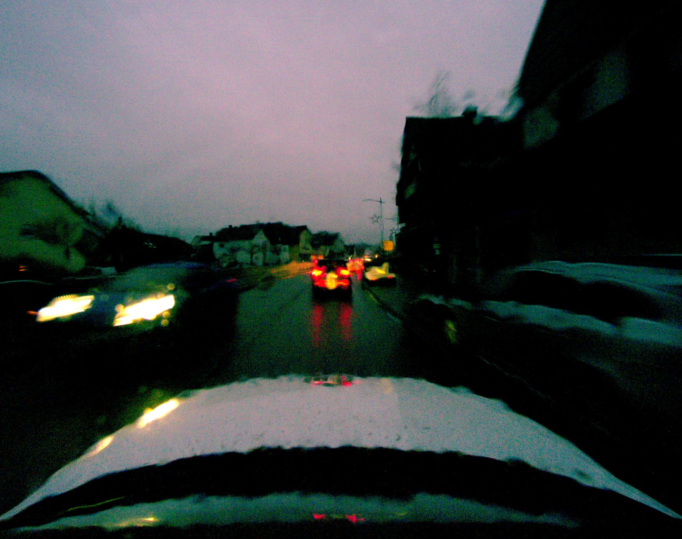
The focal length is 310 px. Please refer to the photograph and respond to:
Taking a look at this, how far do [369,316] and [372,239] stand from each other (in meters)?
42.2

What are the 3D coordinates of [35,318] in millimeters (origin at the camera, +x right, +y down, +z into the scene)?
(-5844, 928, 5578)

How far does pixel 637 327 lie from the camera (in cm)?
214

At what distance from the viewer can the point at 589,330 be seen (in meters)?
2.41

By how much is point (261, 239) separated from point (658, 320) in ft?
243

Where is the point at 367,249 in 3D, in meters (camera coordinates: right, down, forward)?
(4.15, -3.30, 50.09)

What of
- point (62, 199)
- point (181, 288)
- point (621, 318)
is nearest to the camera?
point (621, 318)

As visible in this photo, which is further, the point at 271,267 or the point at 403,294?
the point at 271,267

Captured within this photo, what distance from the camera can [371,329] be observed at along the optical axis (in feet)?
22.7

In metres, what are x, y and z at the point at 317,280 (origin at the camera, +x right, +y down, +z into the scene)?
(-1.02, 0.47, 13.07)

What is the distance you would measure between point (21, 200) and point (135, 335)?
28.5 meters

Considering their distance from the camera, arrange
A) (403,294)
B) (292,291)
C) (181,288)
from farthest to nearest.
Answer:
(292,291) > (403,294) > (181,288)

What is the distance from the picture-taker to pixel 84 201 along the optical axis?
32.4m

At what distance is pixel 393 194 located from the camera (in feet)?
24.2

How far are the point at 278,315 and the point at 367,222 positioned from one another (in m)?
42.6

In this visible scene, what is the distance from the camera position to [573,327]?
2.52 meters

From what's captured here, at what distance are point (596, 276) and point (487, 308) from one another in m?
1.66

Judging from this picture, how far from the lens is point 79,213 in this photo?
27221mm

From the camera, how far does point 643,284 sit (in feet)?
7.21

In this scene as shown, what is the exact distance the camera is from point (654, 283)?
2160 millimetres

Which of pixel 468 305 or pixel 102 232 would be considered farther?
pixel 102 232

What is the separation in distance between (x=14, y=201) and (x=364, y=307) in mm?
28639

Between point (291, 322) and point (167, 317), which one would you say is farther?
point (291, 322)
